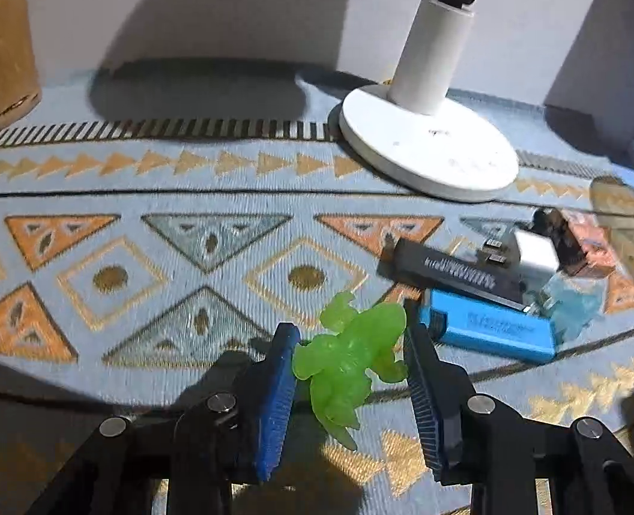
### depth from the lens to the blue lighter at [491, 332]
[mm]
about 162 mm

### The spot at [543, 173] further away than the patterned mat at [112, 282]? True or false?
true

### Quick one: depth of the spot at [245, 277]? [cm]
about 17.7 cm

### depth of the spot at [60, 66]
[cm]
about 27.0 cm

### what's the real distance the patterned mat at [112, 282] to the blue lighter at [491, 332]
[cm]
about 18.5 cm

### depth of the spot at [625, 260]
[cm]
about 24.3 cm

